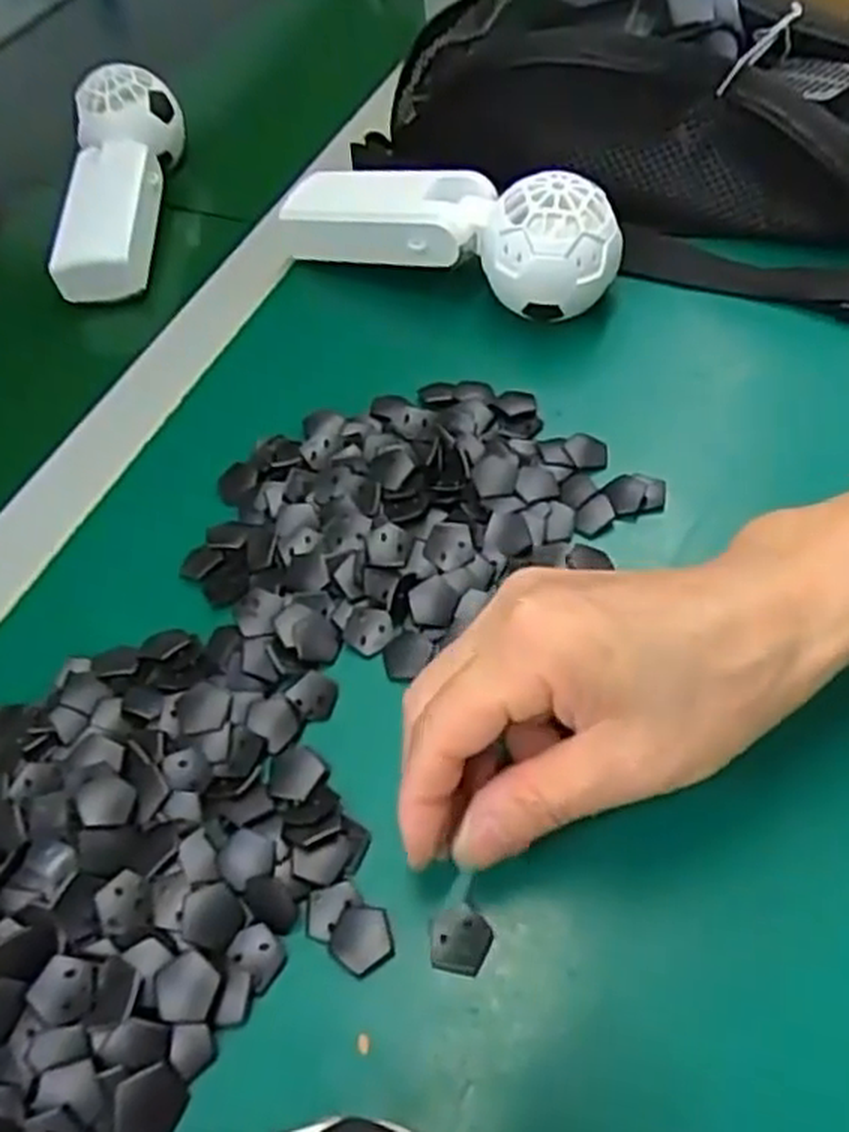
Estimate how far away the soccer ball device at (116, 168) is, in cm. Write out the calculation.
Endpoints: (137, 66), (101, 303)
Physical span ≈ 13.5 cm
Apparent span = sqrt((137 - 101)^2 + (303 - 66)^2) = 240 px
Focal length ≈ 860 px
Depth = focal length * physical span / apparent span = 860 * 13.5 / 240 = 48.4 cm
